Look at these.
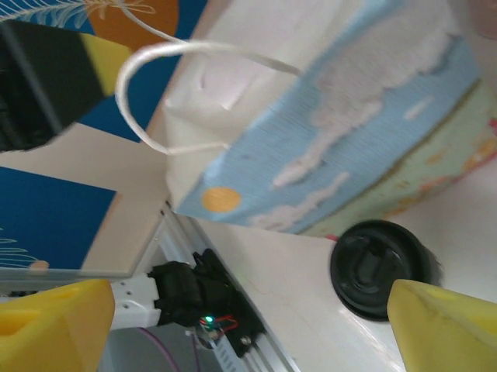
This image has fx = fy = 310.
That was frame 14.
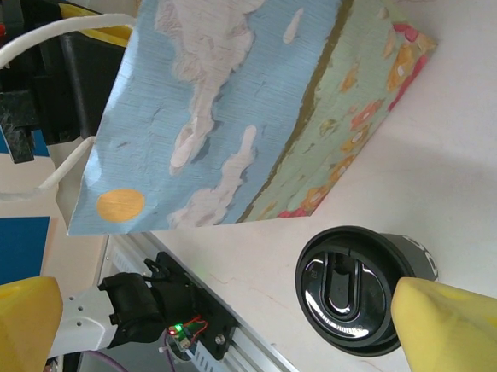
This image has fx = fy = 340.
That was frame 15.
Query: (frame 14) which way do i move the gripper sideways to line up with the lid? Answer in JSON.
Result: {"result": "right"}
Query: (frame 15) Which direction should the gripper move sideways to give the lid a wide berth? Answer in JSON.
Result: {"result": "left"}
